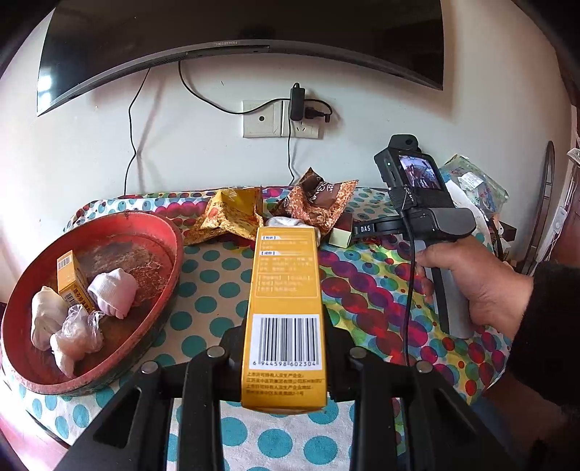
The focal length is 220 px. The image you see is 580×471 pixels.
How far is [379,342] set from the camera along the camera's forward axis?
0.620 ft

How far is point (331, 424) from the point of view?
0.13 m

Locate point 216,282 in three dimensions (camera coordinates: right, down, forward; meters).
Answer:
(-0.082, 0.039, 0.249)

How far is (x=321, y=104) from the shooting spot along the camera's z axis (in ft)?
1.36

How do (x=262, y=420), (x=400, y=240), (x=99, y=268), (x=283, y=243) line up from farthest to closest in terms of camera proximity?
1. (x=400, y=240)
2. (x=99, y=268)
3. (x=262, y=420)
4. (x=283, y=243)

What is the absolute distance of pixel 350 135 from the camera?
471 millimetres

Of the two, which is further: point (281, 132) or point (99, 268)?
point (281, 132)

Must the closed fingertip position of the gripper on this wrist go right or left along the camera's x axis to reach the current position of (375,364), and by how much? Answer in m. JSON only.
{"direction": "right", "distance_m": 0.032}

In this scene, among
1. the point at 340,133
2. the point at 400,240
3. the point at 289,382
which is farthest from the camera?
the point at 340,133

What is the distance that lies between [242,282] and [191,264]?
0.08 m

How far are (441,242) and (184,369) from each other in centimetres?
20.5

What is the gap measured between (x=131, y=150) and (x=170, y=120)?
12.2 centimetres

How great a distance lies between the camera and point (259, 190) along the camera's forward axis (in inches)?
13.47

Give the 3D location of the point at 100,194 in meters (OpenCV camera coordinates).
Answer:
(-0.497, -0.148, 0.424)

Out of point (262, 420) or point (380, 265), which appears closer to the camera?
point (262, 420)

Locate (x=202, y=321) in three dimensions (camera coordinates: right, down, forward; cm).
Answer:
(-8.4, 7.2, 20.3)

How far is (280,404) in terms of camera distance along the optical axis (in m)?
0.06

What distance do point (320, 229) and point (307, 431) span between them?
249mm

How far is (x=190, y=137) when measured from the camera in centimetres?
41.4

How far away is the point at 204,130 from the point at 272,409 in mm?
500

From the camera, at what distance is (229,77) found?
35.2 centimetres

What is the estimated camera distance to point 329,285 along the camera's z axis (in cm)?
25.4

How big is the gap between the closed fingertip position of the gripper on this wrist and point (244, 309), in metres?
0.10

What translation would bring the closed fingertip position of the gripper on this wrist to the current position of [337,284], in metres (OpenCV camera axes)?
(0.060, 0.006, 0.125)

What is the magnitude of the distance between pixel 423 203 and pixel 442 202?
0.03m

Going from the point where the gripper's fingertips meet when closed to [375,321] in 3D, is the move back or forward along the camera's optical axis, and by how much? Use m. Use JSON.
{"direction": "forward", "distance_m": 0.080}

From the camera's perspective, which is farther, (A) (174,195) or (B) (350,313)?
(A) (174,195)
